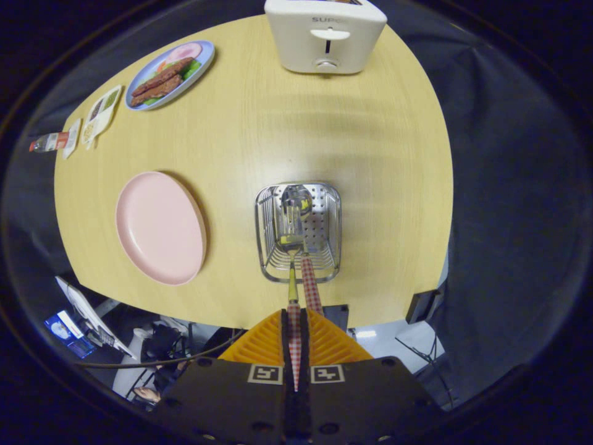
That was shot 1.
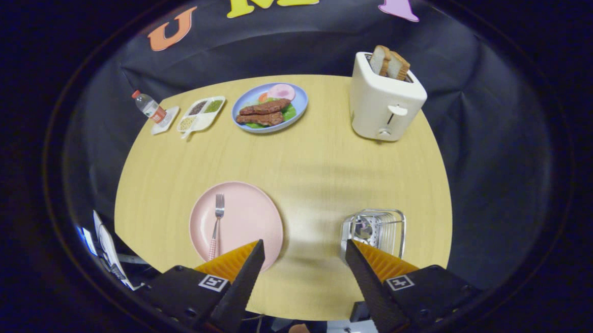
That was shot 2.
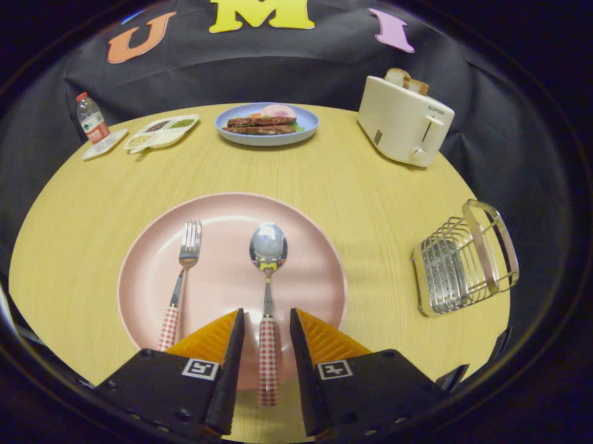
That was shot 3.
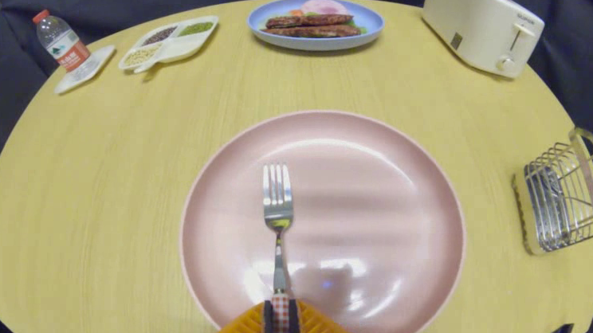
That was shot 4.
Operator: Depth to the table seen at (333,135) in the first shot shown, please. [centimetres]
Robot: ~25 cm
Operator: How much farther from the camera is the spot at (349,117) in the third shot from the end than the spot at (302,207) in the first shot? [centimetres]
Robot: 13 cm
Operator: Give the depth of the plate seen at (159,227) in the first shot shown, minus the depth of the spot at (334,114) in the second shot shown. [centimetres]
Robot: -12 cm
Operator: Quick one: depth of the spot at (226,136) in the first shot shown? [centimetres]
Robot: ~26 cm
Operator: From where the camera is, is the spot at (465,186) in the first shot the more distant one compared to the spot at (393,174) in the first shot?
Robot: yes
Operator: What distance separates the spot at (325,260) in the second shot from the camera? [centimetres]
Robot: ~25 cm
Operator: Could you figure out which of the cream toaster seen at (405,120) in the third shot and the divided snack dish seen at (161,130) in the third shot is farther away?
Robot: the divided snack dish
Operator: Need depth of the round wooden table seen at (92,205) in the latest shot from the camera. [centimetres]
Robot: ~20 cm
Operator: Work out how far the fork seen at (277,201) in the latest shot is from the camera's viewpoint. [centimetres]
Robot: ~19 cm
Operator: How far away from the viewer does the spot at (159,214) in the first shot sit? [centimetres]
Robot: ~28 cm
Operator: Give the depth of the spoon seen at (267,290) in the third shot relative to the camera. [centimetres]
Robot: ~16 cm
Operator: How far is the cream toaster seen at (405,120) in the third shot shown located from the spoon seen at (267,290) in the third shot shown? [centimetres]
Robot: ~35 cm
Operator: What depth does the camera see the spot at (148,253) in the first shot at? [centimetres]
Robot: ~30 cm
